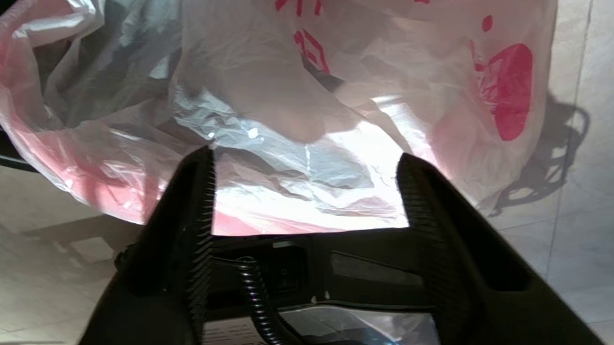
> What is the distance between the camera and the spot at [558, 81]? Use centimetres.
47.5 cm
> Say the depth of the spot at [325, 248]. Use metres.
0.448 m
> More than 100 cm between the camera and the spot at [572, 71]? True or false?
false
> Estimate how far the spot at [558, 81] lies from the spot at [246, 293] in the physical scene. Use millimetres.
397 mm
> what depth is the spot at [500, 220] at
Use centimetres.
67.9 cm
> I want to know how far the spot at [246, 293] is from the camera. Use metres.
0.401 m
